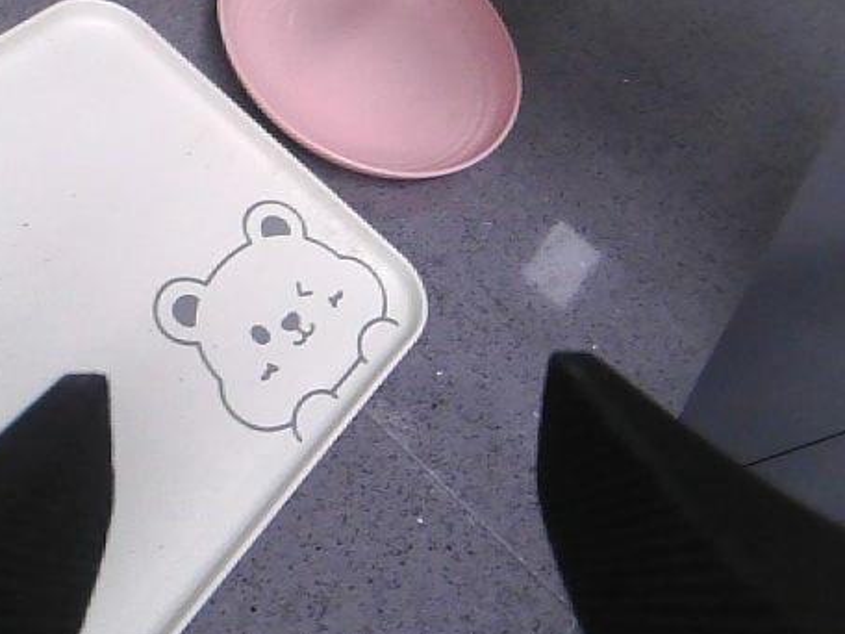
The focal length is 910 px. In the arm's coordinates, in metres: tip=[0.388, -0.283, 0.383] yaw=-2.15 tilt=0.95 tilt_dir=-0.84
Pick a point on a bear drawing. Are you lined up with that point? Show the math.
Bear drawing: at (278, 323)
Going straight down, the gripper lands at: (47, 630)
Gap right in the picture ≈ 0.094 m
Gap up in the picture ≈ 0.143 m
Picture right, in the arm's axes = (cos(yaw), sin(yaw)) = (cos(-2.15), sin(-2.15)) = (-0.547, -0.837)
Picture up, in the arm's axes = (-sin(yaw), cos(yaw)) = (0.837, -0.547)
Move = gap right · picture right + gap up · picture up = 0.094 · (-0.547, -0.837) + 0.143 · (0.837, -0.547) = (0.068, -0.157) m
Target = tip + move = (0.388, -0.283) + (0.068, -0.157) = (0.456, -0.440) m
Distance to move = √(0.068² + (-0.157)²) = 0.171 m
Lined up (within 0.02 m)? 0.171 ≥ 0.02, so no
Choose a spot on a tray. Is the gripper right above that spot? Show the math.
Tray: at (56, 208)
Going straight down, the gripper lands at: (47, 630)
Gap right in the picture ≈ -0.022 m
Gap up in the picture ≈ 0.190 m
Picture right, in the arm's axes = (cos(yaw), sin(yaw)) = (cos(-2.15), sin(-2.15)) = (-0.547, -0.837)
Picture up, in the arm's axes = (-sin(yaw), cos(yaw)) = (0.837, -0.547)
Move = gap right · picture right + gap up · picture up = -0.022 · (-0.547, -0.837) + 0.190 · (0.837, -0.547) = (0.171, -0.086) m
Target = tip + move = (0.388, -0.283) + (0.171, -0.086) = (0.559, -0.369) m
Distance to move = √(0.171² + (-0.086)²) = 0.191 m
Lined up (within 0.02 m)? 0.191 ≥ 0.02, so no
